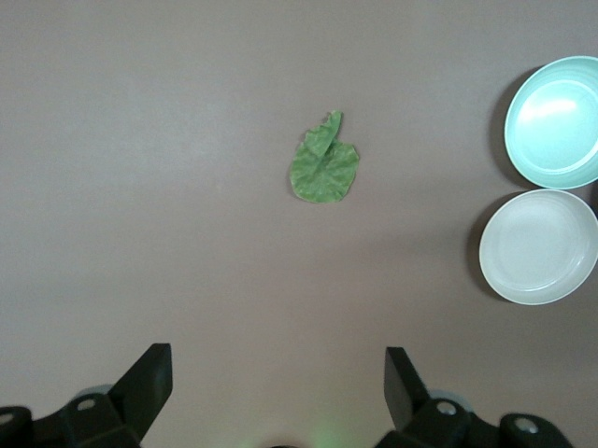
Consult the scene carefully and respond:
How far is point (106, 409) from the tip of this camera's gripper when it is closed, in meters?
0.08

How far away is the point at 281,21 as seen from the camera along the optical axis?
550mm

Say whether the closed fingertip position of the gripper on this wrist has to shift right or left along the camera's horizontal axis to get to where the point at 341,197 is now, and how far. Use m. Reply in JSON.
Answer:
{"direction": "right", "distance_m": 0.075}

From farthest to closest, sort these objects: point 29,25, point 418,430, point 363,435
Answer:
point 363,435, point 29,25, point 418,430

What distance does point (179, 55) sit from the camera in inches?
22.07

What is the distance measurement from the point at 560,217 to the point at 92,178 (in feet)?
2.56

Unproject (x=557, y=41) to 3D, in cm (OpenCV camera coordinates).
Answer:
(39.2, -28.7, 55.2)

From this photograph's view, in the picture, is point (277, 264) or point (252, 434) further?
point (252, 434)

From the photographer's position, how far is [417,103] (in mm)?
572

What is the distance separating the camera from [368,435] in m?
0.69

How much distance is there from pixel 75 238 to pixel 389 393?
63.9 cm

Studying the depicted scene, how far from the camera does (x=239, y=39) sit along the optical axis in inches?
21.88

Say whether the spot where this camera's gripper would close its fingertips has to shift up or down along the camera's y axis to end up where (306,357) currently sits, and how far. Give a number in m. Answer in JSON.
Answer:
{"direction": "down", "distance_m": 0.173}

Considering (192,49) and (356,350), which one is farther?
(356,350)

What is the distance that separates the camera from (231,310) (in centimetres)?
64.2

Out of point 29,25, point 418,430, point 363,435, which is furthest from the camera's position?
point 363,435

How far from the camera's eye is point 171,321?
64.7 cm

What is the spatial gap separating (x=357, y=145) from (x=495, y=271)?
0.32 m

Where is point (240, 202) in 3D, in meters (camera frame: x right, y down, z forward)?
(-0.102, -0.043, 0.605)

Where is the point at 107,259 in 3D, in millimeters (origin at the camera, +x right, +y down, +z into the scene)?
(-337, 55, 626)

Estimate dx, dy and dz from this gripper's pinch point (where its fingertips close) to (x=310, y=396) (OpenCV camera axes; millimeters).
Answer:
(27, 252, 509)

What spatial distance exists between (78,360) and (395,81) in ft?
2.43

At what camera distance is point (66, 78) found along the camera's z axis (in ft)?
1.86

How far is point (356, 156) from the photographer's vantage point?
1.914 feet

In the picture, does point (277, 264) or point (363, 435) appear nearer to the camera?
point (277, 264)

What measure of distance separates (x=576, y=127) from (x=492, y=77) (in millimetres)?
155

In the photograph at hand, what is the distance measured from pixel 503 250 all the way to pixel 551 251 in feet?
0.27
